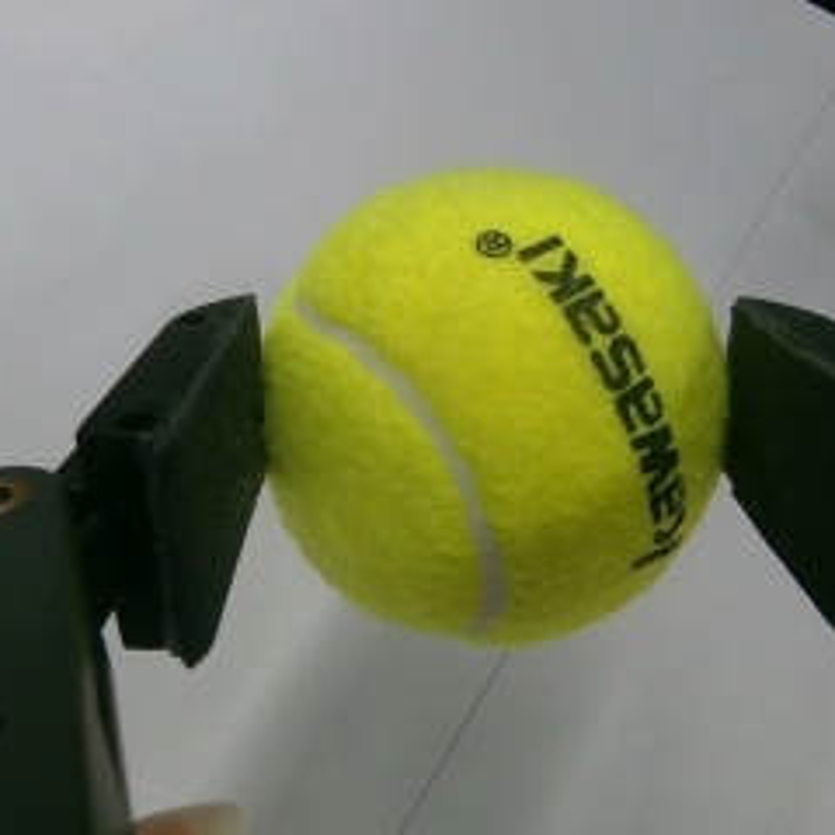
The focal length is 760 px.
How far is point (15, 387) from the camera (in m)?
0.194
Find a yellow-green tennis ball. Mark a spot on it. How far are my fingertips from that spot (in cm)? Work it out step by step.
Where the fingertips would meet: at (478, 385), depth ≈ 10.8 cm
Yellow-green tennis ball: at (499, 384), depth ≈ 8.0 cm
Ahead = object depth - fingertip depth = 8.0 - 10.8 = -2.8 cm
Right of the fingertips ≈ 0.1 cm
Down from the fingertips ≈ 0.1 cm
Total distance = √(ahead² + right² + down²) = √((-2.8)² + 0.1² + 0.1²) = 2.8 cm
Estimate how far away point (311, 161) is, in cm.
26.0
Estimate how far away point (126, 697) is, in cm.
16.2
